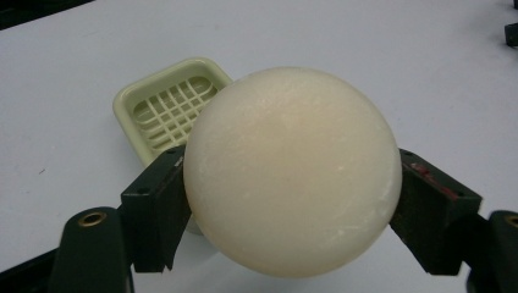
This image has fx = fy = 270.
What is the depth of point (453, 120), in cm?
22.9
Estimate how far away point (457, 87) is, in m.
0.25
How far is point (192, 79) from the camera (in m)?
0.22
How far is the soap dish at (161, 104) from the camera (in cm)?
19.6
